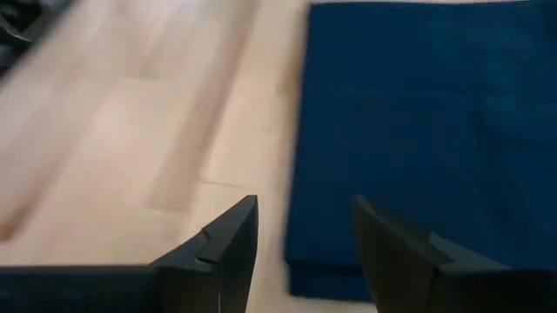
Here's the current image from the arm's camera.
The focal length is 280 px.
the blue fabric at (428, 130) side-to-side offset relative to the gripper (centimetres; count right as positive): 8.3
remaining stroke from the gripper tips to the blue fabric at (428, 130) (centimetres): 7.7
